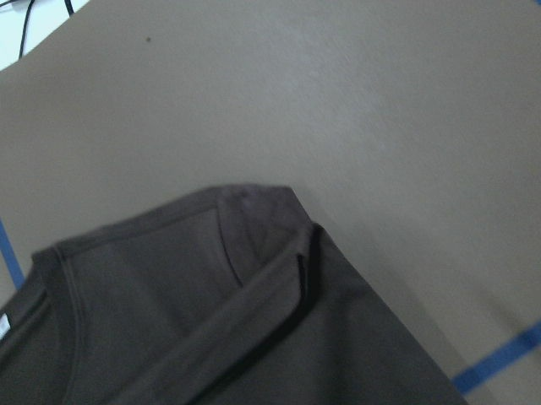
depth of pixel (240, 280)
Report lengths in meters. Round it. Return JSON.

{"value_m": 0.25}

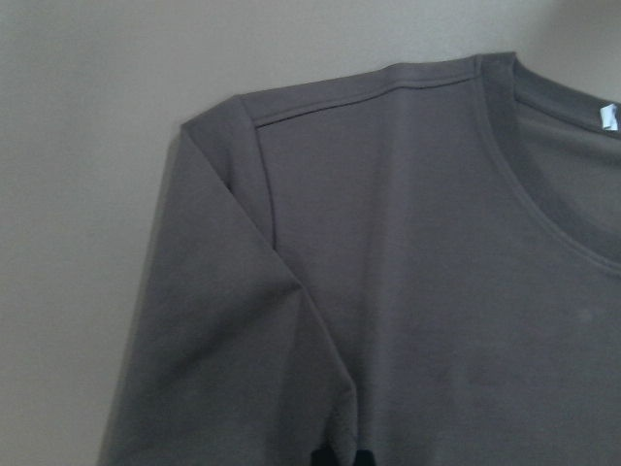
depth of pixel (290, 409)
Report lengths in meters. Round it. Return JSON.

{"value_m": 0.18}

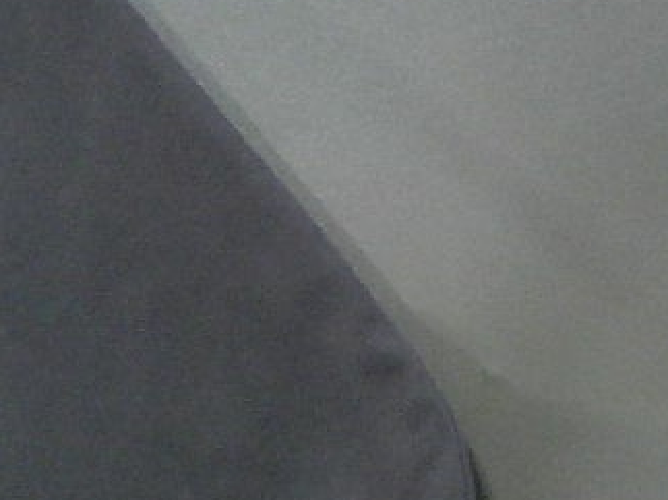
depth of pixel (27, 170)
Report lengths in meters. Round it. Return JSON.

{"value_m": 0.22}

